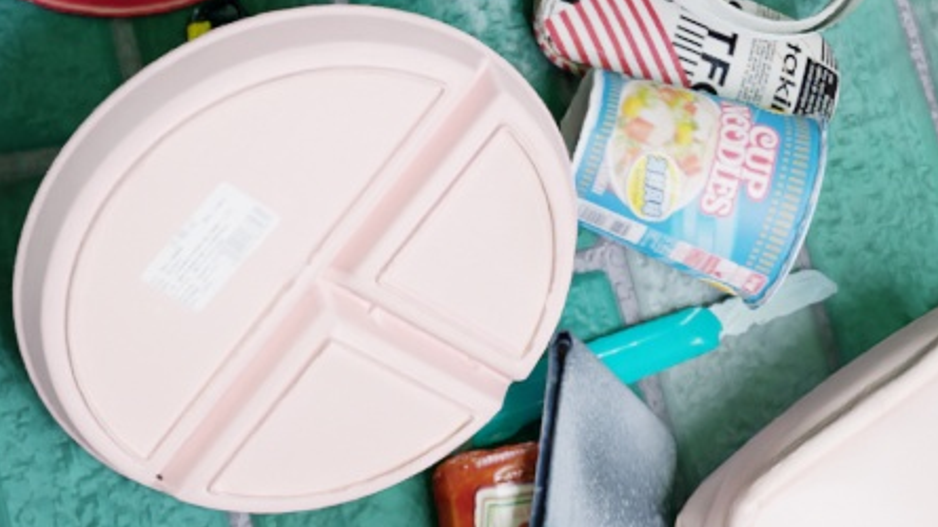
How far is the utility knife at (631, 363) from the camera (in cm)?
90.3
